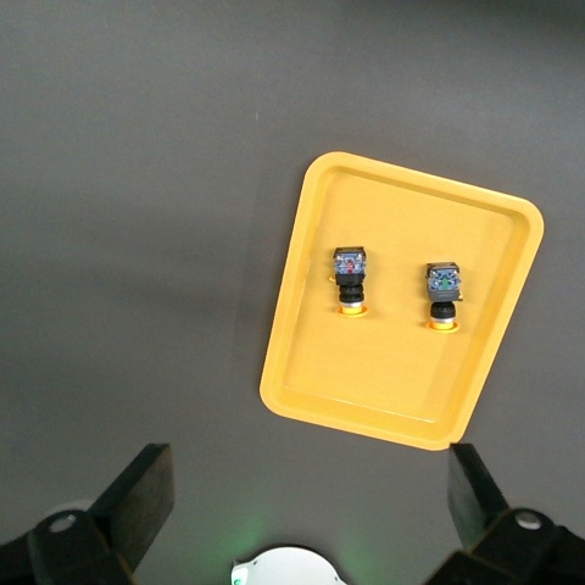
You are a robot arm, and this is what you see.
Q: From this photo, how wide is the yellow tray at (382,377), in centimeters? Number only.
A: 26.3
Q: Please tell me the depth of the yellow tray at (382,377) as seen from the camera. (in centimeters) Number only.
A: 60.7
